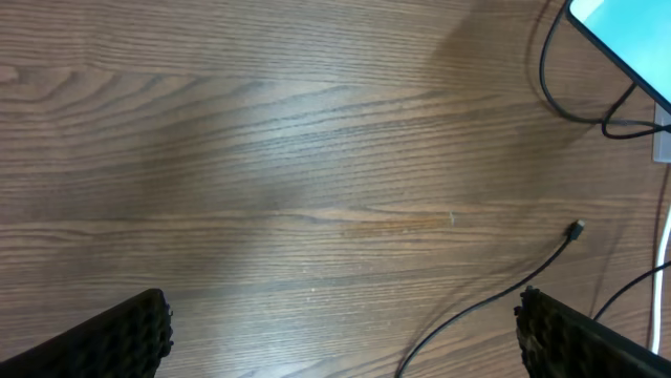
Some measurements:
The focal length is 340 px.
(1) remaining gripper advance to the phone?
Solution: approximately 6.2 inches
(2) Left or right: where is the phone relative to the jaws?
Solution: right
